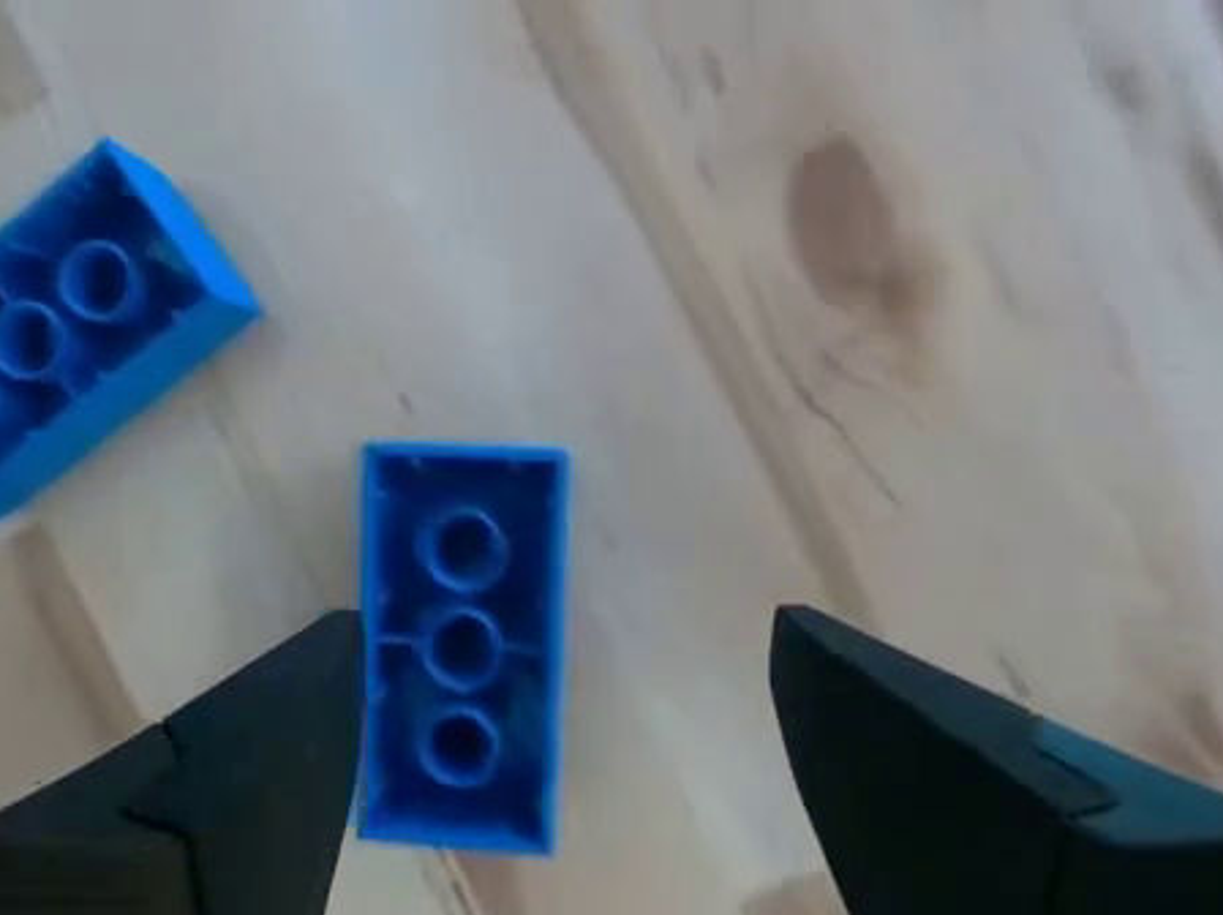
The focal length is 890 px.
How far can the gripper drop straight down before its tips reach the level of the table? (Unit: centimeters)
4.7 centimetres
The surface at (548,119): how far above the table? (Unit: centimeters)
0.0 centimetres
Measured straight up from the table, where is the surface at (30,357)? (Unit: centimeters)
1.9 centimetres
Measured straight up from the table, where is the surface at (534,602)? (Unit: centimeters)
1.9 centimetres
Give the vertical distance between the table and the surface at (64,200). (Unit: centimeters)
2.2 centimetres
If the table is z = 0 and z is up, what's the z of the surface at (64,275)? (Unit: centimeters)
2.3 centimetres
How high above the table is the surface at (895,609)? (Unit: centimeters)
0.0 centimetres
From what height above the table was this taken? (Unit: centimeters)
15.5 centimetres
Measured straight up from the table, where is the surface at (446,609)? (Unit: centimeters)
2.0 centimetres
